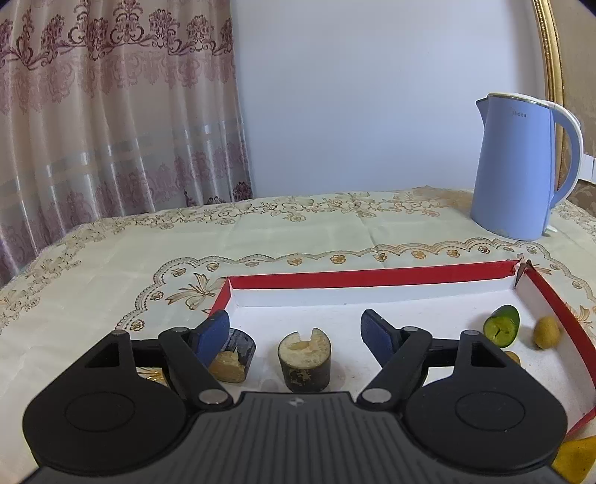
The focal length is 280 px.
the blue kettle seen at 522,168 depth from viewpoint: 12.0 in
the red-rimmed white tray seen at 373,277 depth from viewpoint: 9.7 in
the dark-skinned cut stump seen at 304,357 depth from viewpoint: 6.5 in
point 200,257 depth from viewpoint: 14.4 in
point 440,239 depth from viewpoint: 14.0 in
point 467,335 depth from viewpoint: 3.3 in
